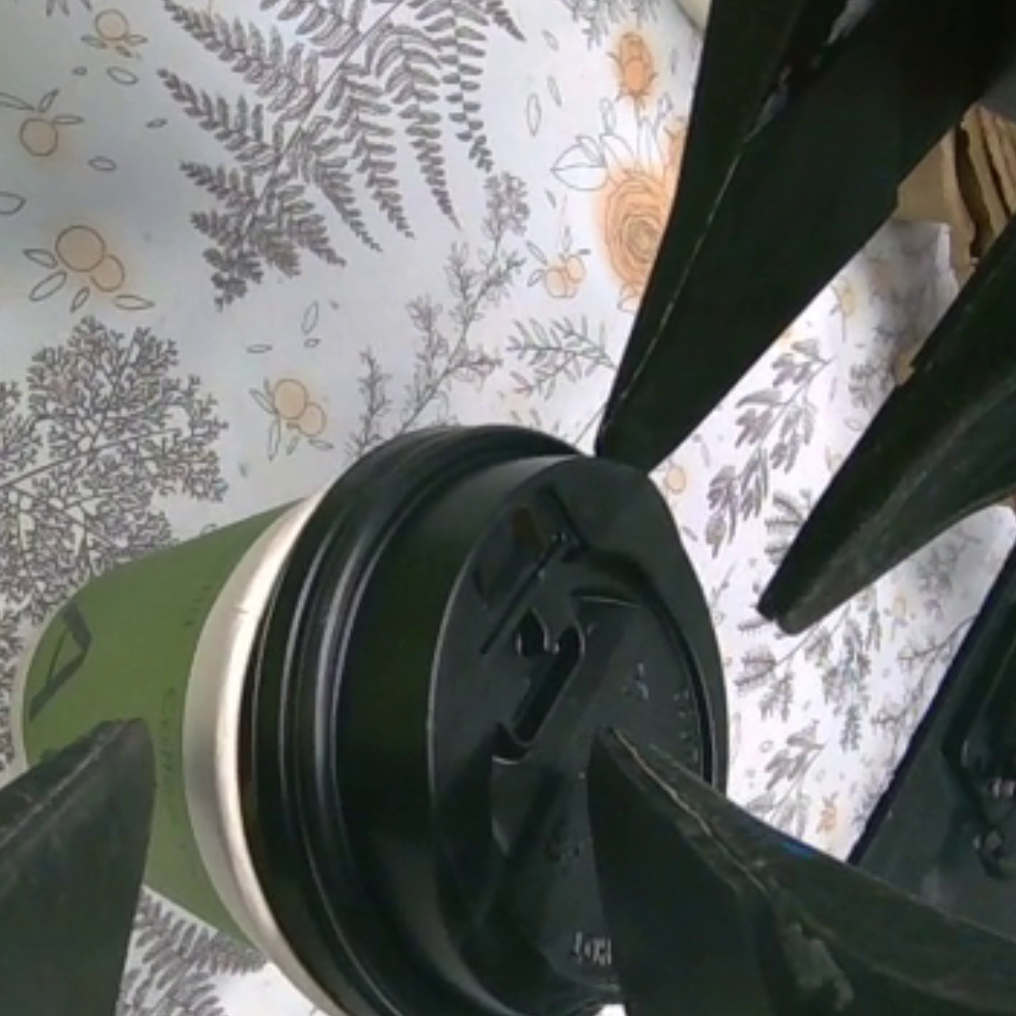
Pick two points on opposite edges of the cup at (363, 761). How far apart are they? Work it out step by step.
Actual size ≈ 7.9 cm
Opposite edges: (240, 936), (581, 454)
Apparent size = √((581 − 240)² + (936 − 454)²) = 590 px
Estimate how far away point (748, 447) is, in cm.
39.4
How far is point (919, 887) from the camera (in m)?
0.466
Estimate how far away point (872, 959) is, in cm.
7.4
